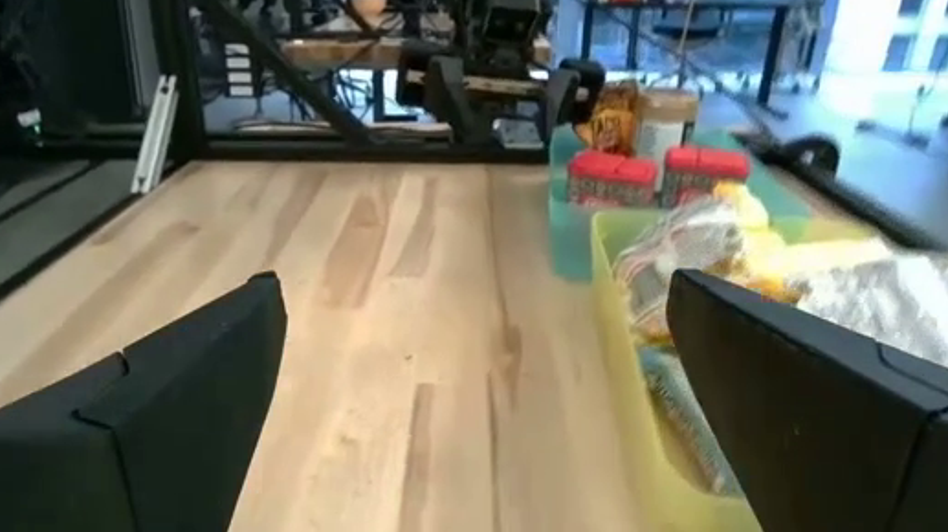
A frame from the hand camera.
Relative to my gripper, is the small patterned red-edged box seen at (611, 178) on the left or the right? right
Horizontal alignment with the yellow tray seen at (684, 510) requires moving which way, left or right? right
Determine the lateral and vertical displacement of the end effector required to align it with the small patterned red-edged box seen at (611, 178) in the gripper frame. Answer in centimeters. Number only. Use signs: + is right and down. 12.7, 9.0
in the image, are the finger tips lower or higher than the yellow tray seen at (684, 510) higher
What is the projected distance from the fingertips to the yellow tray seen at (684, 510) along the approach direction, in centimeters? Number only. 8.1
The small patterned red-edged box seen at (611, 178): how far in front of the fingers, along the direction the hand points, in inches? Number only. 13.7
